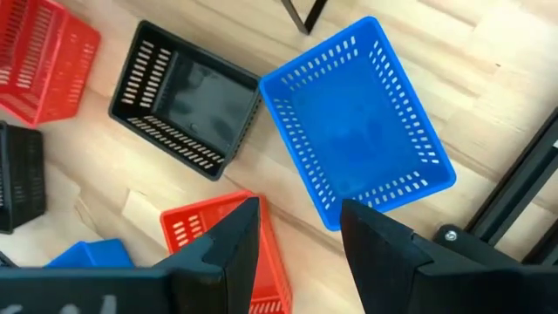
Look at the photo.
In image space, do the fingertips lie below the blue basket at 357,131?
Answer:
Yes.
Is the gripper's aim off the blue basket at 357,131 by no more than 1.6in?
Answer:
no
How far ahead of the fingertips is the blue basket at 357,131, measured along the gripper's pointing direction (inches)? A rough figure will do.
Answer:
It's 8in.
